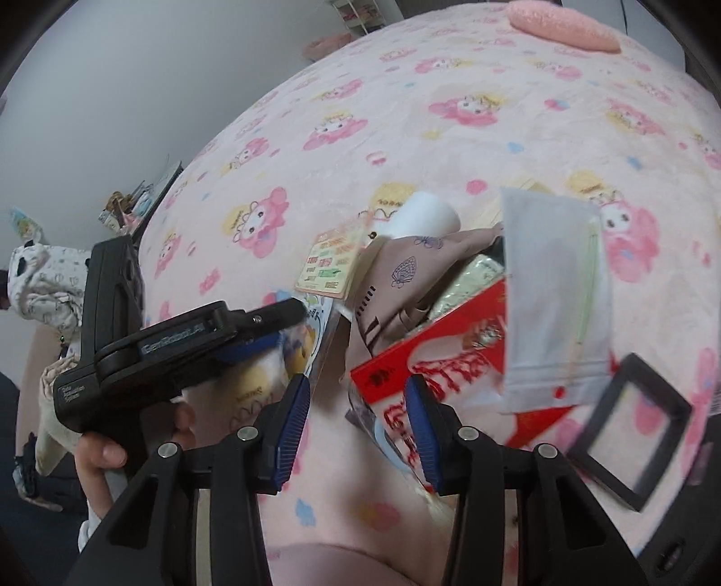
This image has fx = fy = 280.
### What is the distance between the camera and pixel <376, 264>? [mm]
155 millimetres

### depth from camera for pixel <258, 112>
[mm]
514 millimetres

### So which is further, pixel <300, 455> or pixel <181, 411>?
pixel <300, 455>

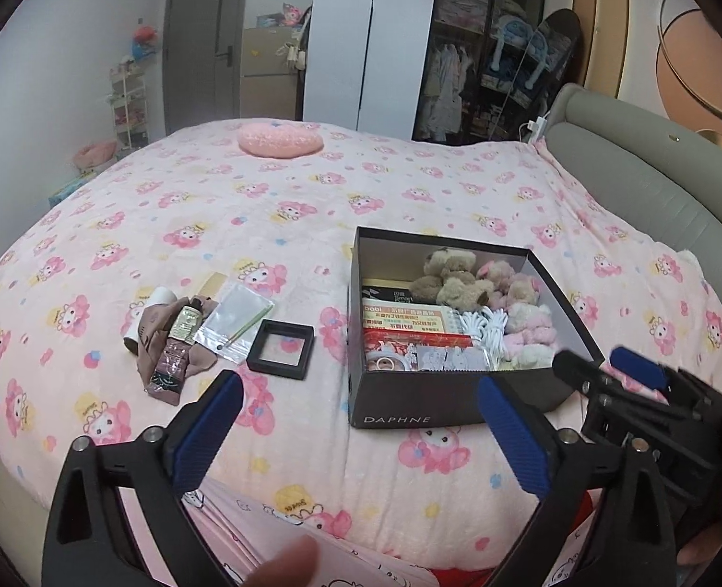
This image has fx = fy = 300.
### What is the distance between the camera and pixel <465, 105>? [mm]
1657 millimetres

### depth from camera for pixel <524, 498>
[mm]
245 millimetres

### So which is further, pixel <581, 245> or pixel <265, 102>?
pixel <265, 102>

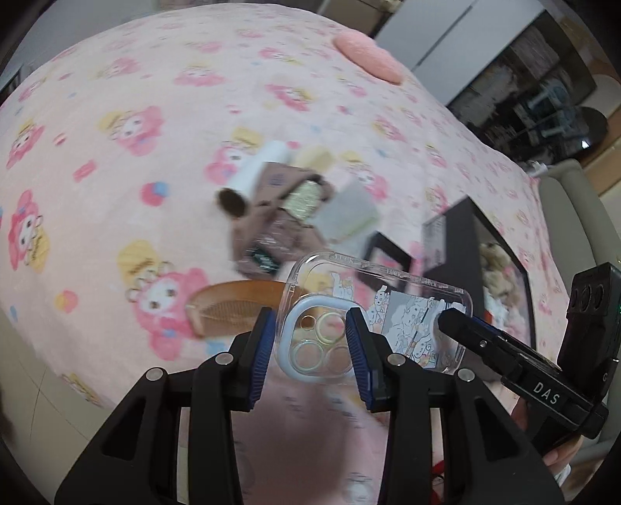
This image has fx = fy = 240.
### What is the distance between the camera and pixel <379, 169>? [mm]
383 millimetres

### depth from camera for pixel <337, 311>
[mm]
128 millimetres

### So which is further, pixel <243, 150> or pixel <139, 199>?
pixel <243, 150>

